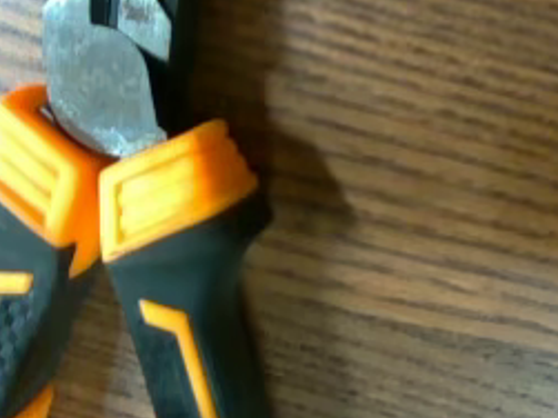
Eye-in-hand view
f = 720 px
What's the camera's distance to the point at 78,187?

Approximately 9.8 cm

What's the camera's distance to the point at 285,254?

Approximately 11.3 cm

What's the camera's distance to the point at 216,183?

Approximately 9.5 cm

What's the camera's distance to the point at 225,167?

Approximately 9.6 cm

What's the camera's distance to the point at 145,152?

Approximately 9.5 cm

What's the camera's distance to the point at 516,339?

Approximately 10.7 cm

